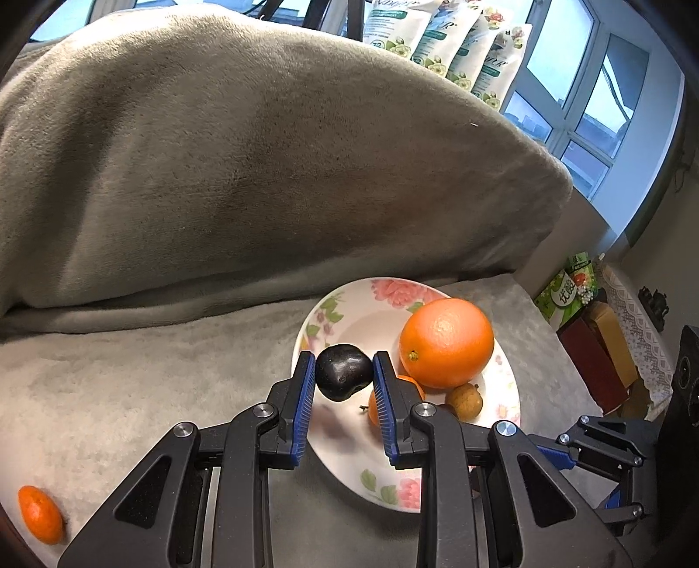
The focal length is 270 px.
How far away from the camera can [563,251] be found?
47.5 centimetres

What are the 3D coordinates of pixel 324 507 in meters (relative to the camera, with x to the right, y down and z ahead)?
(-0.012, 0.125, 0.117)

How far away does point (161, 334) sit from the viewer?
0.158 metres

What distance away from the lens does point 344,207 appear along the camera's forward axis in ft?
0.556

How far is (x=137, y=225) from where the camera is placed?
11.0 centimetres

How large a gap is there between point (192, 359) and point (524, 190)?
1.118 ft

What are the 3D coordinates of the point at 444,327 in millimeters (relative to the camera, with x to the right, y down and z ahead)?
(64, 24, 161)

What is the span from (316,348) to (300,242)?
2.83 inches

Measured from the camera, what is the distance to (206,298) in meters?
0.179

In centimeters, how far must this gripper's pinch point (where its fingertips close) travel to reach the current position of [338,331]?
5.6

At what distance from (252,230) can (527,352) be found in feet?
1.008

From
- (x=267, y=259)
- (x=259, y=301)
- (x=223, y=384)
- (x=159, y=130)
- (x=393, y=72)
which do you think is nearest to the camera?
(x=159, y=130)

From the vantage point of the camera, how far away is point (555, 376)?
0.792ft

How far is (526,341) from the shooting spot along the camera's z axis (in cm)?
26.6

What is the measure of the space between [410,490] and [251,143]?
0.652ft

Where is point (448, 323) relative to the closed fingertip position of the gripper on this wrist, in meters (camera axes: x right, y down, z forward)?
(0.067, -0.013, 0.031)

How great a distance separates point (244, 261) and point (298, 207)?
5.3cm

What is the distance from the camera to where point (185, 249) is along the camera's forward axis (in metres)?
0.137

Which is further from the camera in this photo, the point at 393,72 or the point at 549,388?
the point at 549,388

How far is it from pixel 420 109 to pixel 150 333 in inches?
9.22

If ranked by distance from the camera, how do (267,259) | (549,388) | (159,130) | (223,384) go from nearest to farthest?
(159,130), (223,384), (267,259), (549,388)

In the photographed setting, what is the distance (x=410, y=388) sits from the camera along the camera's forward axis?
93 mm

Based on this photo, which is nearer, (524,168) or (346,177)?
(346,177)

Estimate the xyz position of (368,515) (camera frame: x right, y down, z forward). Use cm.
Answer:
(1.4, 13.5, 11.8)

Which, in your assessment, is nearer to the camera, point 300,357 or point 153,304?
point 300,357

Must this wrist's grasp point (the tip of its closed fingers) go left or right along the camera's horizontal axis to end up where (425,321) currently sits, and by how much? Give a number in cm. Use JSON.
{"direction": "right", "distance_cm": 5.2}

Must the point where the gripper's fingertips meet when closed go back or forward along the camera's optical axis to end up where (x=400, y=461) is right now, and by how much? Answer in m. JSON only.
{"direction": "back", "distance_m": 0.065}
